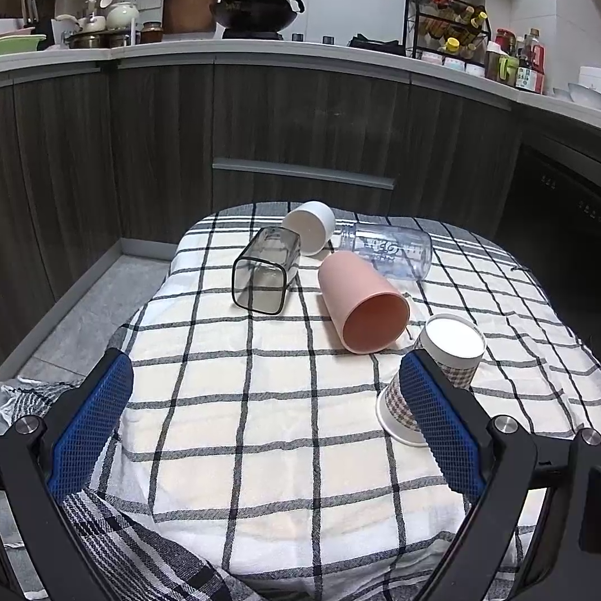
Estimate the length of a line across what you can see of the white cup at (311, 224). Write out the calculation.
Actual size ≈ 6.7 cm
Edges: (298, 205), (326, 246)
Size in the image = √((326 − 298)² + (246 − 205)²) = 50 px
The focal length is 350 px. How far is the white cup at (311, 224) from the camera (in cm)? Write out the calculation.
Depth = focal length × actual size / size in the image = 350 × 6.7 / 50 = 46.9 cm
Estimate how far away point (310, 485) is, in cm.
20.6
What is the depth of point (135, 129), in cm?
107.6
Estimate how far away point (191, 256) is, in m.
0.474
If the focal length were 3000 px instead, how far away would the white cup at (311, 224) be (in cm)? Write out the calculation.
Depth = focal length × actual size / size in the image = 3000 × 6.7 / 50 = 402.0 cm
